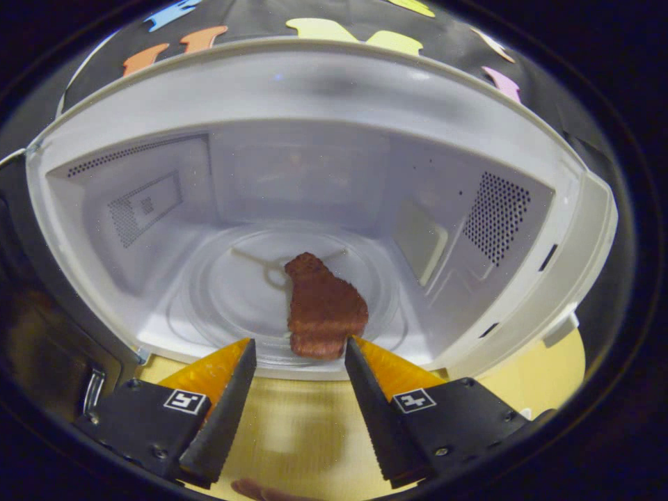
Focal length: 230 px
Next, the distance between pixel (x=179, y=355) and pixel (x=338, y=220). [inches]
My estimate is 12.0 inches.

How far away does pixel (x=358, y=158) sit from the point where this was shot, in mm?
About 298 millimeters.

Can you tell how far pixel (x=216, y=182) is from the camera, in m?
Approximately 0.291 meters.

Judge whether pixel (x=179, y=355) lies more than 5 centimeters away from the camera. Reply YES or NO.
YES.

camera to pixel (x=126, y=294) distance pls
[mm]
Estimated at 113 millimeters.

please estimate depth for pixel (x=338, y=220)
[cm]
35.8 centimeters or so.

